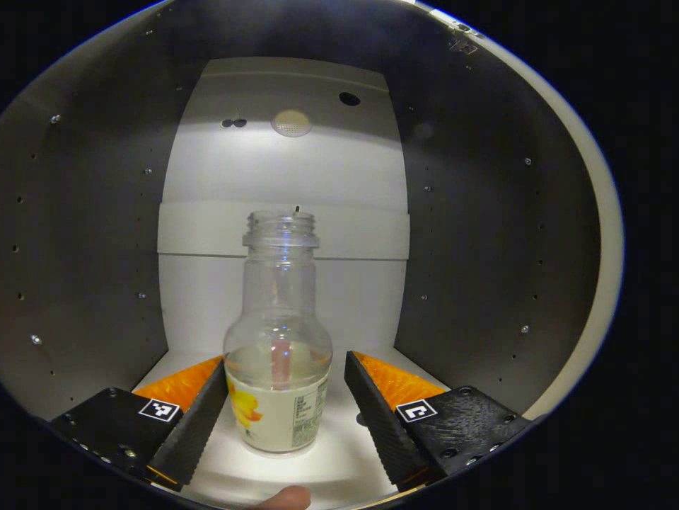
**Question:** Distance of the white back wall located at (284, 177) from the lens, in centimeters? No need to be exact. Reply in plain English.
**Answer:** The depth of the white back wall located at (284, 177) is 26 cm.

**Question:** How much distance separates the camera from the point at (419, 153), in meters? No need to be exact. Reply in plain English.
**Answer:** In this image, the depth of the point at (419, 153) is roughly 0.27 m.

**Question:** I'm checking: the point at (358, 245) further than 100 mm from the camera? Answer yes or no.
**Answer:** yes

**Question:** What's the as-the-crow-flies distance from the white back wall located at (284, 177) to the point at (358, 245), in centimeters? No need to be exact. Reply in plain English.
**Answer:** The 3D distance between the white back wall located at (284, 177) and the point at (358, 245) comes to 13 cm.

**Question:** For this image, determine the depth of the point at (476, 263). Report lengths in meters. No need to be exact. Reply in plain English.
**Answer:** The point at (476, 263) lies at roughly 0.19 m from the camera.

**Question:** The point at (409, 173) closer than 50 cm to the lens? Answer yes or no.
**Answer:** yes

